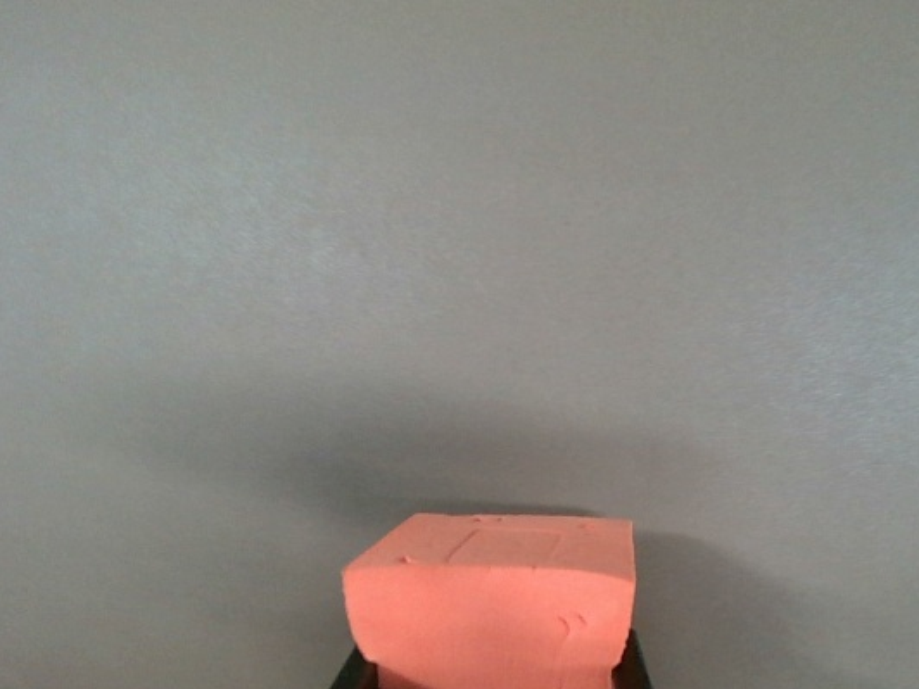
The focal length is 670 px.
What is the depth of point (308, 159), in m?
0.235
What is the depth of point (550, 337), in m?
0.219
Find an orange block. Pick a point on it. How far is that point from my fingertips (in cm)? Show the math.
Where the fingertips would meet: pixel (499, 660), depth ≈ 16.4 cm
Orange block: pixel (491, 620), depth ≈ 13.1 cm
Forward = object depth - fingertip depth = 13.1 - 16.4 = -3.3 cm
Right of the fingertips ≈ 0.1 cm
Down from the fingertips ≈ -2.0 cm
Straight-line distance = √(forward² + right² + down²) = √((-3.3)² + 0.1² + (-2.0)²) = 3.9 cm
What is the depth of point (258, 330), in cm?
23.9
